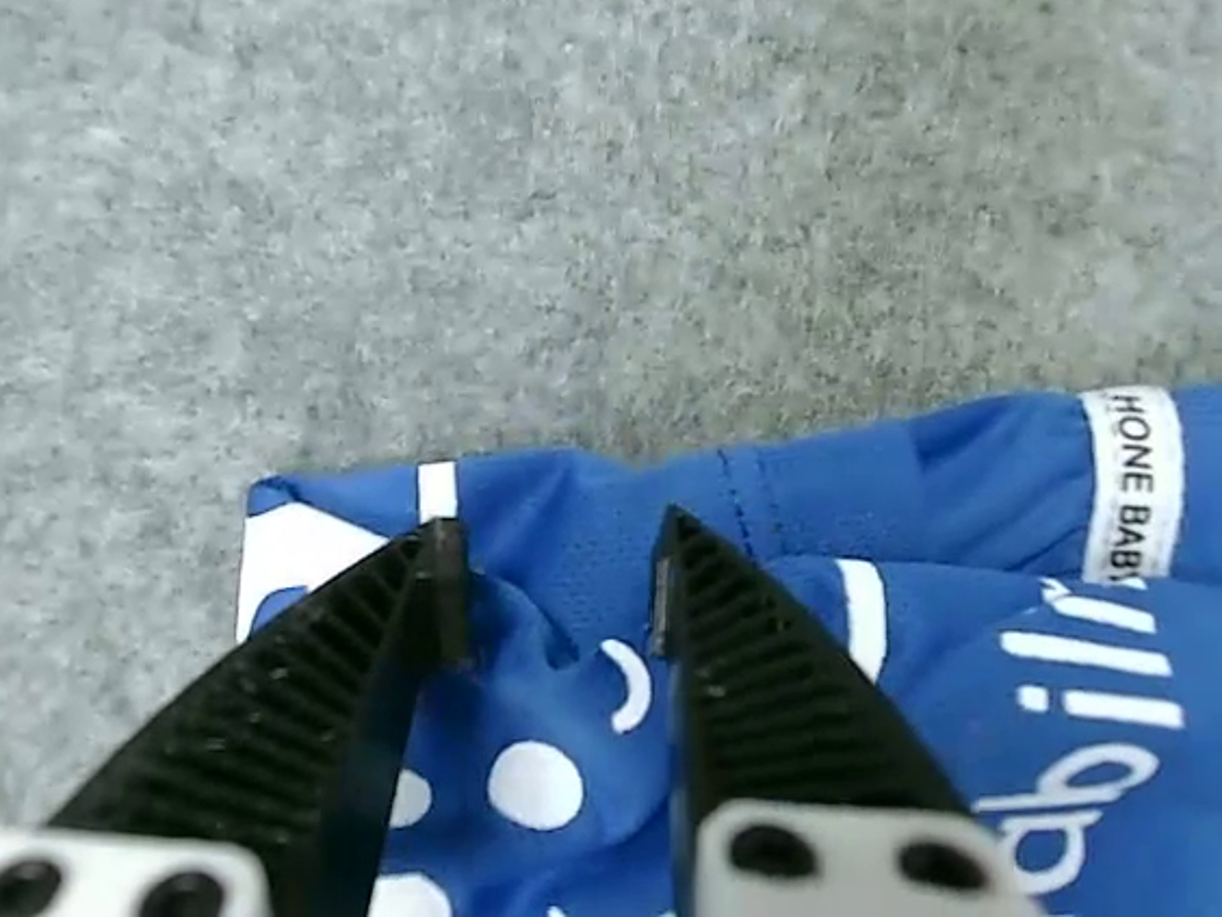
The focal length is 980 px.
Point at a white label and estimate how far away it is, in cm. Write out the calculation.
Position in the image: (1138, 482)
Endpoints: (1096, 484), (1185, 483)
Span in pixels = √((1185 - 1096)² + (484 - 483)²) = 89 px
True span ≈ 1.1 cm
Distance from the camera = focal length × true span / span in pixels = 980 × 1.1 / 89 = 12.1 cm
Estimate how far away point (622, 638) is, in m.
0.126
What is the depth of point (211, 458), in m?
0.136
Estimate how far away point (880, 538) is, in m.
0.126
